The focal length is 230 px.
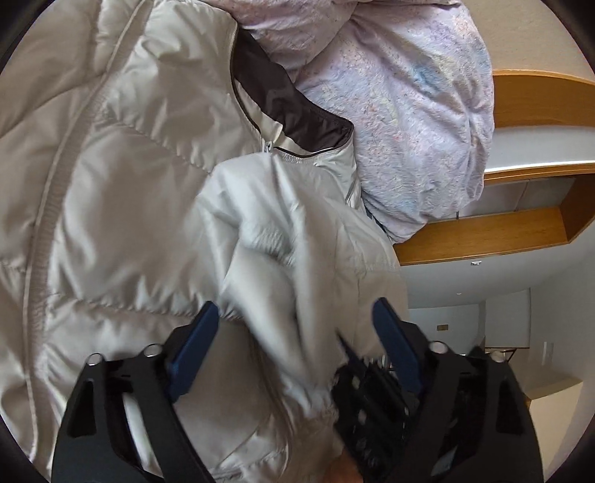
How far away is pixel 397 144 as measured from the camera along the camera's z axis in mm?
297

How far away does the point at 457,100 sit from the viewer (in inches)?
9.11

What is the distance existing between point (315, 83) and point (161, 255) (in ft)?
0.830

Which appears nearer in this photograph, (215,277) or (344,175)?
(215,277)

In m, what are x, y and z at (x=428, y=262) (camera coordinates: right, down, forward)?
(0.925, 0.153, 1.425)

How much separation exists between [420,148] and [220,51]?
313 millimetres

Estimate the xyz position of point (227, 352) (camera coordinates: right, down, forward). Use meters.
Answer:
(-0.041, 0.065, 0.118)

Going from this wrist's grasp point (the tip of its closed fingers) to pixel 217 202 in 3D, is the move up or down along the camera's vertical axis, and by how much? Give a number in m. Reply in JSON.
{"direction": "up", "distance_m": 0.058}

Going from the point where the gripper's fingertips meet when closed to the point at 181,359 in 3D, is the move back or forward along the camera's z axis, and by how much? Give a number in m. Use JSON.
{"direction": "back", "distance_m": 0.064}

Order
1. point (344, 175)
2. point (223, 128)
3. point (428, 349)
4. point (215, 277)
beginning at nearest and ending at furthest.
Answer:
point (428, 349) < point (215, 277) < point (223, 128) < point (344, 175)

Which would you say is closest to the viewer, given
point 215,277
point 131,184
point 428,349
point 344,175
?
point 428,349

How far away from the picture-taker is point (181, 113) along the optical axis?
11.5 cm

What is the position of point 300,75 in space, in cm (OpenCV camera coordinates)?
(0.5, -19.7, 22.2)

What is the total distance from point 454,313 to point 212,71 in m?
4.339

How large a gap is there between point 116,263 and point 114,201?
2.9 centimetres

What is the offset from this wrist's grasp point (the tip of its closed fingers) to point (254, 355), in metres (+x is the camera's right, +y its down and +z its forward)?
(-0.028, 0.042, 0.007)

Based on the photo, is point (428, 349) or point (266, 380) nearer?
point (428, 349)

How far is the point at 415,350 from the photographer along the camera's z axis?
2.73 inches

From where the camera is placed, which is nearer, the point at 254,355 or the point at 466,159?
the point at 254,355

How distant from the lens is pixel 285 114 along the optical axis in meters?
0.208

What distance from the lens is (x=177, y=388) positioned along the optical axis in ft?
0.198

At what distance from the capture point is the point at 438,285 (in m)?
1.954

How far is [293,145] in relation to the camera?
230mm

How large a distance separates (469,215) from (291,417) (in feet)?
5.590

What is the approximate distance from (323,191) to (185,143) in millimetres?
170

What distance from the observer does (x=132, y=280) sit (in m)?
0.084

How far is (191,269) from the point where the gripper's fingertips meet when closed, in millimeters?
62
